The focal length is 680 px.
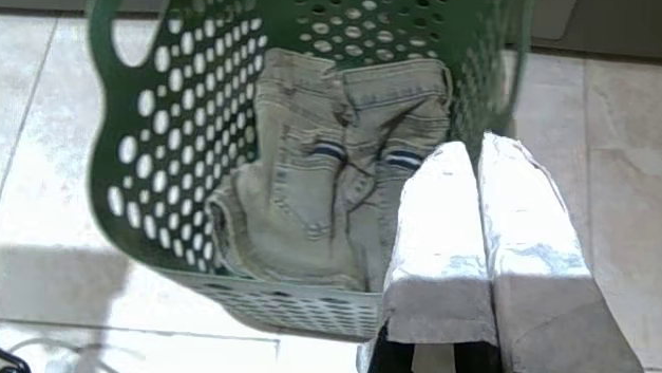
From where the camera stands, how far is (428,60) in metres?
0.715

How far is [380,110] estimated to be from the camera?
0.692 m

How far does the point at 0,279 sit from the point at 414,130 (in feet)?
1.515

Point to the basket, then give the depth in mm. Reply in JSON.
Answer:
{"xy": [247, 19], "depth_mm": 701}

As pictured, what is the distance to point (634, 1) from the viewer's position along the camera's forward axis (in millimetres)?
703

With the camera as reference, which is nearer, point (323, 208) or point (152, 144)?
point (152, 144)

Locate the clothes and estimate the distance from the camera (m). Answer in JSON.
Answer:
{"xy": [316, 178], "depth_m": 0.695}

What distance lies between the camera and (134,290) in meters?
0.743

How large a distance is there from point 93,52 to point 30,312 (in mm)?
392

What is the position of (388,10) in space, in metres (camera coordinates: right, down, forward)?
(0.062, -0.188, 0.722)

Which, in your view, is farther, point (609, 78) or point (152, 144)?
point (609, 78)

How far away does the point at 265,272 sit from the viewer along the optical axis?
0.669 m

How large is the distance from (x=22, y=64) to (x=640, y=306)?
0.768 m

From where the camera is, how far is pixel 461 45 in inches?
27.70

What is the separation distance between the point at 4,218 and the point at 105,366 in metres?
0.207

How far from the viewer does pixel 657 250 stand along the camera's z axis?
2.341 feet

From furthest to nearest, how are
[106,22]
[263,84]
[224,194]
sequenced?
1. [263,84]
2. [224,194]
3. [106,22]

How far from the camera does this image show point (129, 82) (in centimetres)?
49.3

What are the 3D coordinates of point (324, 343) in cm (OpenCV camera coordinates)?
(-0.5, 16.1, 70.5)
